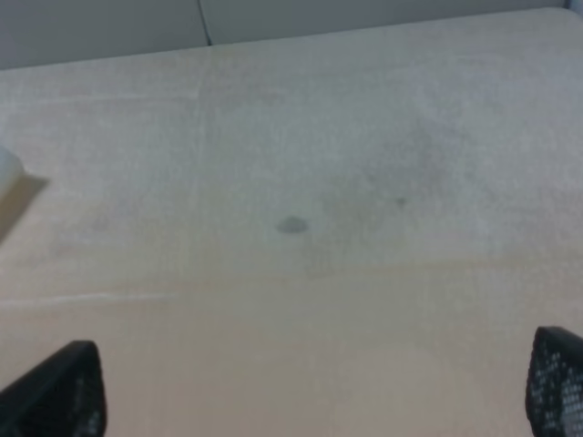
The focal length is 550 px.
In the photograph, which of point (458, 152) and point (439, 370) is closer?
point (439, 370)

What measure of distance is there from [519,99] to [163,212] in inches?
14.75

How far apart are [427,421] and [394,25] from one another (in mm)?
507

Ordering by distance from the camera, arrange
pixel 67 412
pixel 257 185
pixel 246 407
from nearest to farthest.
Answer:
pixel 67 412
pixel 246 407
pixel 257 185

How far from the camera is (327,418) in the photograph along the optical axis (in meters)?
0.35

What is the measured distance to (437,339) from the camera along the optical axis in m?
0.38

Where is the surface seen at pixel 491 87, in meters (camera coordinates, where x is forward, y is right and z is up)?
(0.584, 0.213, 0.142)

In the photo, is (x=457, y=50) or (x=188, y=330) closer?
(x=188, y=330)

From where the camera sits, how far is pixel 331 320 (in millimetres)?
403

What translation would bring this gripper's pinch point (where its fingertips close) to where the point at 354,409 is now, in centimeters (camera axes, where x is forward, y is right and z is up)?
(23.7, 3.8, -9.0)

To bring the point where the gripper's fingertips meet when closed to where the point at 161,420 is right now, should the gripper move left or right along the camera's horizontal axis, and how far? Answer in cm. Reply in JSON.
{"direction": "left", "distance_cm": 8.9}

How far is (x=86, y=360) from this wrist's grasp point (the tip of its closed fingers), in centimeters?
4.6

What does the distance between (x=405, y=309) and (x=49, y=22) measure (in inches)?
21.79

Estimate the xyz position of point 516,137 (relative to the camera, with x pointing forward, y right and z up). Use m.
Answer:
(0.525, 0.215, 0.080)

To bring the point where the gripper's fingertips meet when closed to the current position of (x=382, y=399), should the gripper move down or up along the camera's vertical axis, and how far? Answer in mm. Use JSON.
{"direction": "down", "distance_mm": 84}

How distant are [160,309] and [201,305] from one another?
32 millimetres

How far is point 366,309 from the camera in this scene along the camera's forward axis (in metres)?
0.41

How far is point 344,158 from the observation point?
529 millimetres

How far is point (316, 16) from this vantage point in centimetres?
68.4

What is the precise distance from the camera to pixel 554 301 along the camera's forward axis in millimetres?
396

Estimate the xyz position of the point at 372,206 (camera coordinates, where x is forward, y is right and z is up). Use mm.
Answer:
(480, 73, 14)

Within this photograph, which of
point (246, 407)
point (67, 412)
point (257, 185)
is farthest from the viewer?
point (257, 185)

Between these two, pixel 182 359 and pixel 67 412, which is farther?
pixel 182 359

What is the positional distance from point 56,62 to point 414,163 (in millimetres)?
483

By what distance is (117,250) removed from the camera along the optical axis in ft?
1.55

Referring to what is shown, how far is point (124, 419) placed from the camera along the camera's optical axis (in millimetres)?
369

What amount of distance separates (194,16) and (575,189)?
1.542 ft
